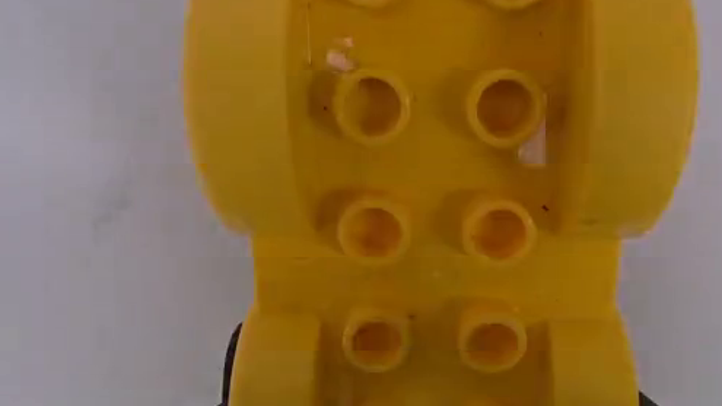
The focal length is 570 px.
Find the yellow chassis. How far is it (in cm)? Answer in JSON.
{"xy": [435, 276], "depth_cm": 8.0}
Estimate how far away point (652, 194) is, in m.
0.068
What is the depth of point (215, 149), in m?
0.066
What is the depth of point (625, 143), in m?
0.065
